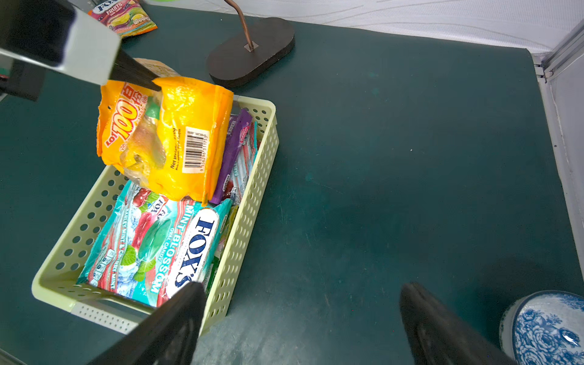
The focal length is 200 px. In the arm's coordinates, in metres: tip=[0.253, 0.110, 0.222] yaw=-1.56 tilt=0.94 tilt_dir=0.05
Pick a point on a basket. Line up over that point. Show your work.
Basket: at (249, 222)
Going straight down, the gripper lands at: (308, 292)
Offset right in the image: about -0.083 m
Offset up in the image: about 0.084 m
Image right, in the arm's axes = (cos(yaw), sin(yaw)) = (cos(-1.56), sin(-1.56)) = (0.011, -1.000)
Image up, in the arm's axes = (-sin(yaw), cos(yaw)) = (1.000, 0.011)
Move = offset right * image right + offset up * image up = -0.083 * (0.011, -1.000) + 0.084 * (1.000, 0.011) = (0.083, 0.084) m
New position = tip + move = (0.253, 0.110) + (0.083, 0.084) = (0.336, 0.194) m
Length of the move = sqrt(0.083^2 + 0.084^2) = 0.118 m
Lined up before the move (within 0.02 m)? 0.118 >= 0.02, so no
